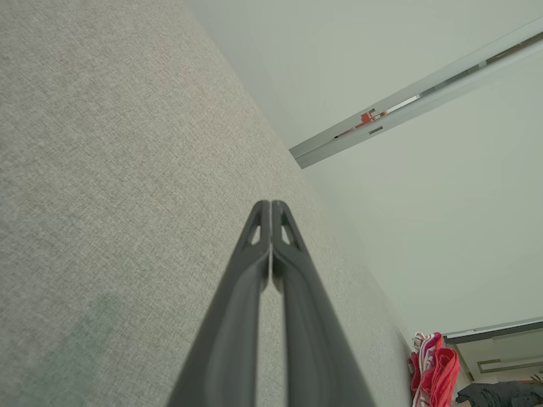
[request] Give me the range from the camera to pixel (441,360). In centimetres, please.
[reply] 50.5
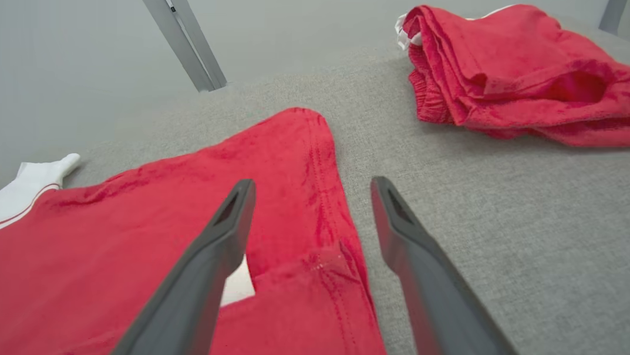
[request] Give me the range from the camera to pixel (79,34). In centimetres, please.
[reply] 54.3
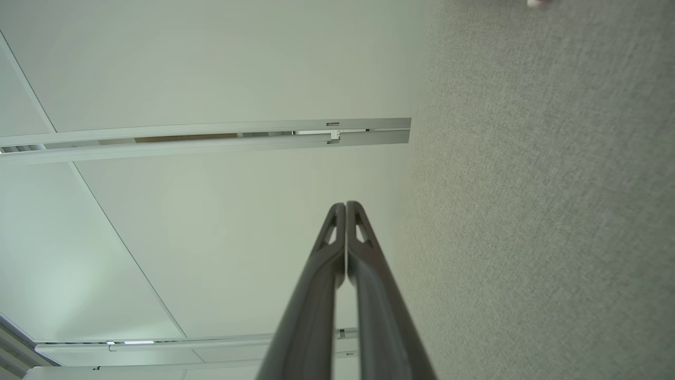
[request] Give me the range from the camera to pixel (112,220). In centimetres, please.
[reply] 78.8
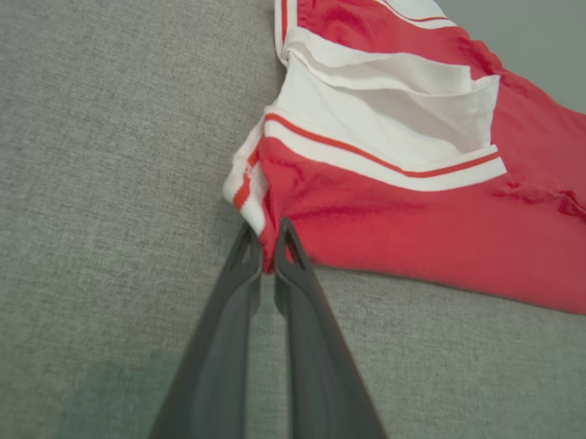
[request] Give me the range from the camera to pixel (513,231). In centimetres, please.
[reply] 19.4
